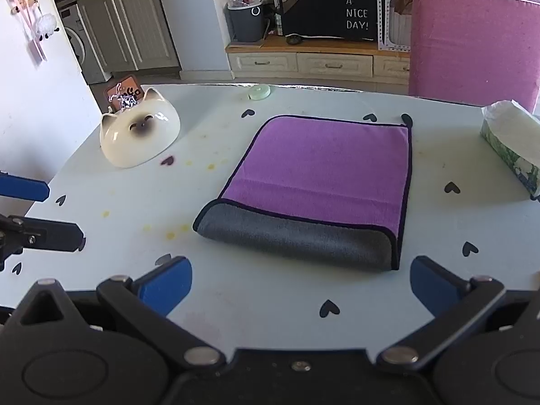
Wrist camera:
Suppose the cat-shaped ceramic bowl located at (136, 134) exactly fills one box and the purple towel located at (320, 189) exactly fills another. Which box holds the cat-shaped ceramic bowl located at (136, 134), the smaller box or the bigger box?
The smaller box

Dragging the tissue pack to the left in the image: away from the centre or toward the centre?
Toward the centre

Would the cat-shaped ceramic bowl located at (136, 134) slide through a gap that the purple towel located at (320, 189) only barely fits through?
Yes

